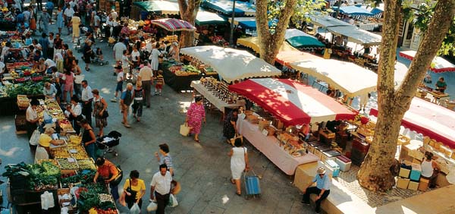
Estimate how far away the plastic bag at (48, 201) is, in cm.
753.5
